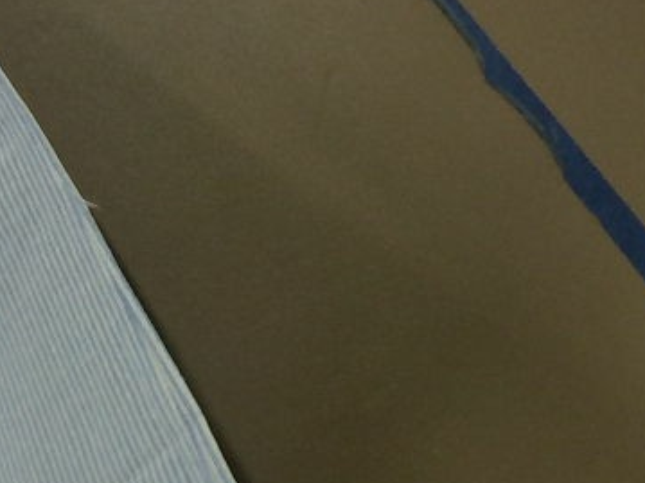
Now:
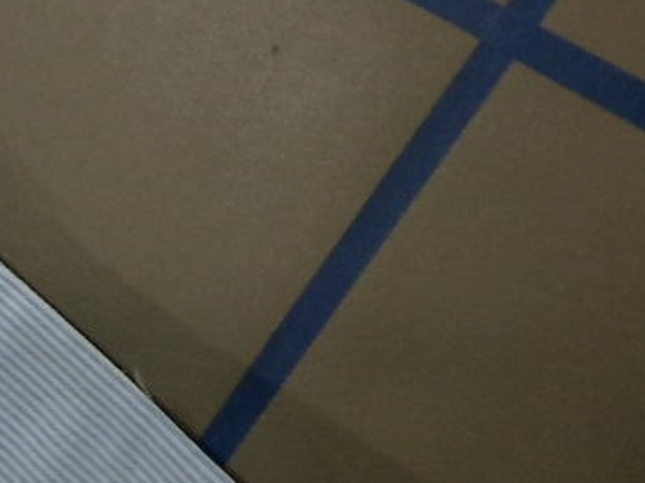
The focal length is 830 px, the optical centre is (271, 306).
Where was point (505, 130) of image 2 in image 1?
out of view
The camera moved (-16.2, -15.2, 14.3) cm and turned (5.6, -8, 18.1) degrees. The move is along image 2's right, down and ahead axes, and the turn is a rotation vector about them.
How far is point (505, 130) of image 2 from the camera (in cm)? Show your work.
Same point in image 1: out of view, so can't triangulate
Estimated depth ≈ 20.4 cm
